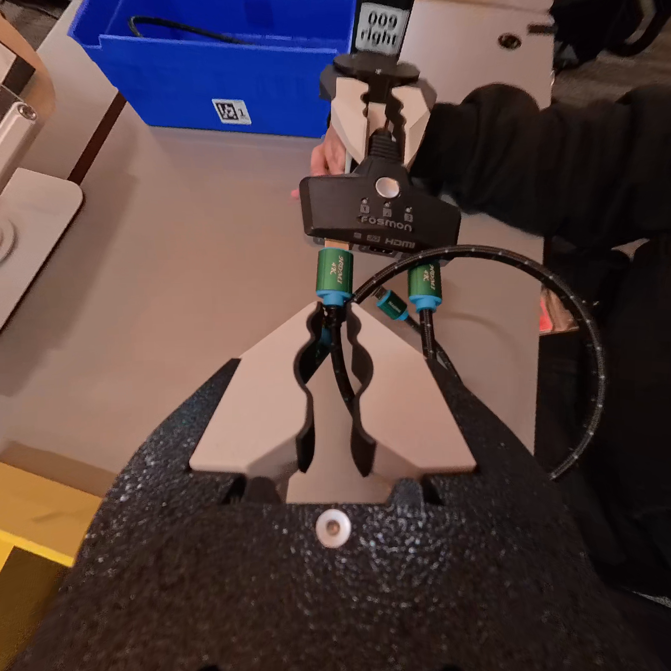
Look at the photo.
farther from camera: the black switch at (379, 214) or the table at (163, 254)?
The table.
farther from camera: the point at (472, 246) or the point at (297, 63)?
The point at (297, 63).
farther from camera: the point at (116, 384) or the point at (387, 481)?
The point at (116, 384).
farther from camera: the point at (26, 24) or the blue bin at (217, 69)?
The point at (26, 24).
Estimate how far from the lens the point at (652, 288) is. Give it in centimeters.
27.6cm.
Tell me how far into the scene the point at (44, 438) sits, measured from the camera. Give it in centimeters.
28.2cm.
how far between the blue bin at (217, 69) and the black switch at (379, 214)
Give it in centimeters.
29.8cm.
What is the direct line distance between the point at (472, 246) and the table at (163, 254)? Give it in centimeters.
33.8cm.
